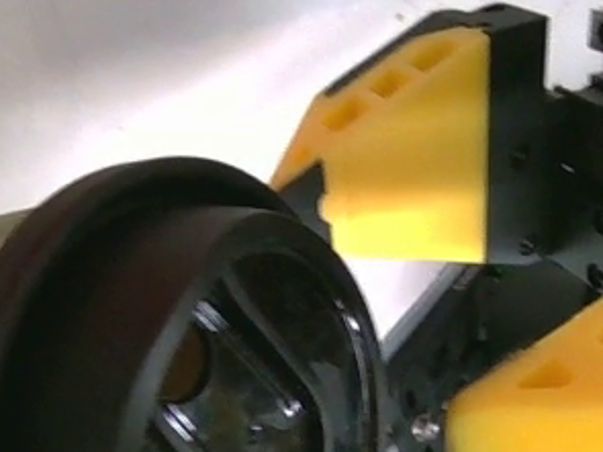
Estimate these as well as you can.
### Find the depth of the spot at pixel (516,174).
approx. 7.8 in

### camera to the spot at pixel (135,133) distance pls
approx. 10.4 in

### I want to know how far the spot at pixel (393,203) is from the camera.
approx. 7.4 in

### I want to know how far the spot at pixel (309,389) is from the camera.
approx. 5.2 in

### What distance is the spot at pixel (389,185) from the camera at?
approx. 7.3 in

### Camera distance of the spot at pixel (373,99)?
approx. 7.2 in

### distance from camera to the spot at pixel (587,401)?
approx. 3.9 in

